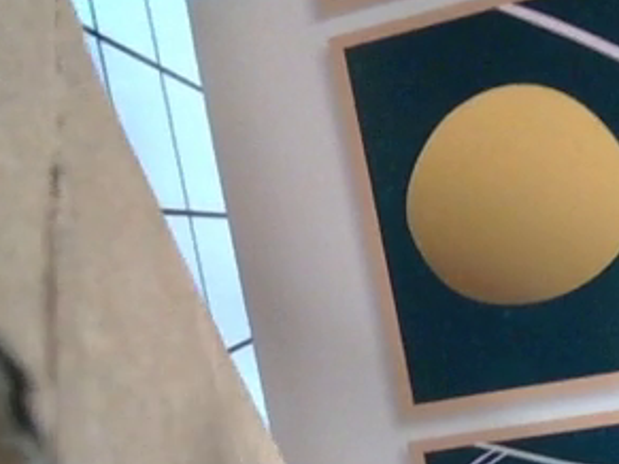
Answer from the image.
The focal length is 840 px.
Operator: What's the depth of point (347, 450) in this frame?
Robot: around 72.0 centimetres
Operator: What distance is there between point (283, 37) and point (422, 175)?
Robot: around 16.7 centimetres
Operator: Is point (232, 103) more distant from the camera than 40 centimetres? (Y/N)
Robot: Y
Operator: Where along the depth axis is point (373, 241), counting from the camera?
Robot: around 72.4 centimetres
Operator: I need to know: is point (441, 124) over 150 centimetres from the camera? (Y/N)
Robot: N
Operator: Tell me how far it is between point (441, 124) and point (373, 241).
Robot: around 11.1 centimetres
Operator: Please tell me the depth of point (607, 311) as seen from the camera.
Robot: around 69.4 centimetres
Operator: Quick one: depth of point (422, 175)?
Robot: around 72.0 centimetres
